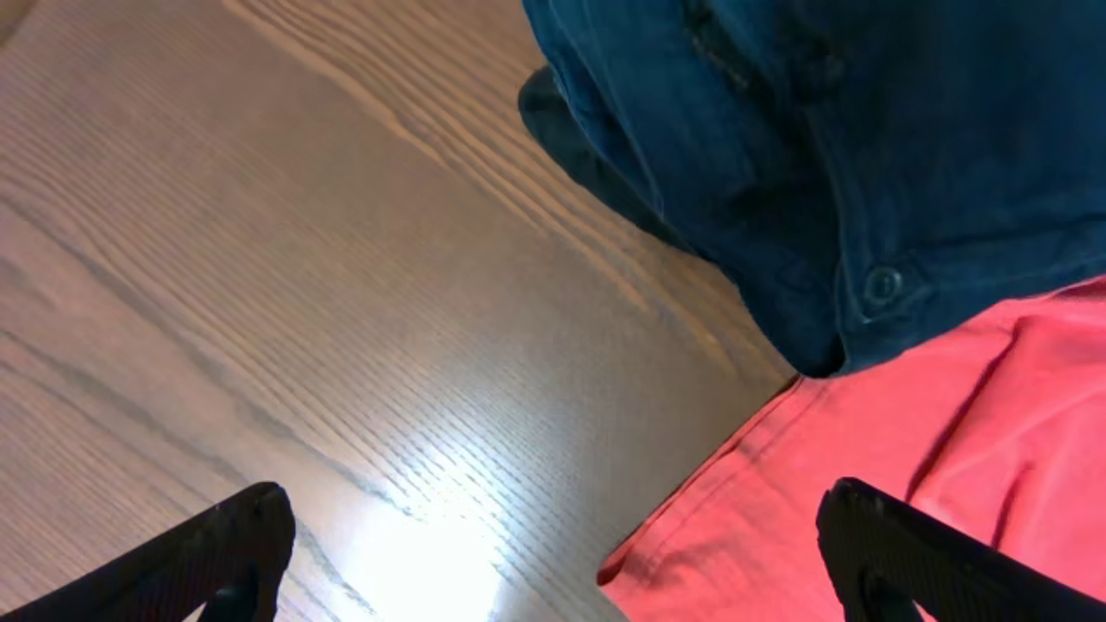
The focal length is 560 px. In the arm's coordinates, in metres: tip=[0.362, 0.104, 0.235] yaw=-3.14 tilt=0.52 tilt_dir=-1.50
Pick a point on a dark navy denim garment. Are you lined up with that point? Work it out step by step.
Dark navy denim garment: at (854, 140)
Spot straight below the gripper: (570, 394)
Offset right in the picture ≈ 0.112 m
Offset up in the picture ≈ 0.111 m
Picture right, in the arm's axes = (cos(yaw), sin(yaw)) = (cos(-3.14), sin(-3.14)) = (-1.000, -0.002)
Picture up, in the arm's axes = (-sin(yaw), cos(yaw)) = (0.002, -1.000)
Move = offset right × picture right + offset up × picture up = 0.112 × (-1.000, -0.002) + 0.111 × (0.002, -1.000) = (-0.112, -0.111) m
Goal = tip + move = (0.362, 0.104) + (-0.112, -0.111) = (0.250, -0.007) m
Length of the move = √((-0.112)² + (-0.111)²) = 0.158 m
Lined up (within 0.02 m)? 0.158 ≥ 0.02, so no
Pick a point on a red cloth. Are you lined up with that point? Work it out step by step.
Red cloth: at (965, 425)
Spot straight below the gripper: (570, 394)
Offset right in the picture ≈ 0.231 m
Offset up in the picture ≈ -0.014 m
Picture right, in the arm's axes = (cos(yaw), sin(yaw)) = (cos(-3.14), sin(-3.14)) = (-1.000, -0.002)
Picture up, in the arm's axes = (-sin(yaw), cos(yaw)) = (0.002, -1.000)
Move = offset right × picture right + offset up × picture up = 0.231 × (-1.000, -0.002) + (-0.014) × (0.002, -1.000) = (-0.231, 0.014) m
Goal = tip + move = (0.362, 0.104) + (-0.231, 0.014) = (0.131, 0.118) m
Length of the move = √((-0.231)² + 0.014²) = 0.231 m
Lined up (within 0.02 m)? 0.231 ≥ 0.02, so no
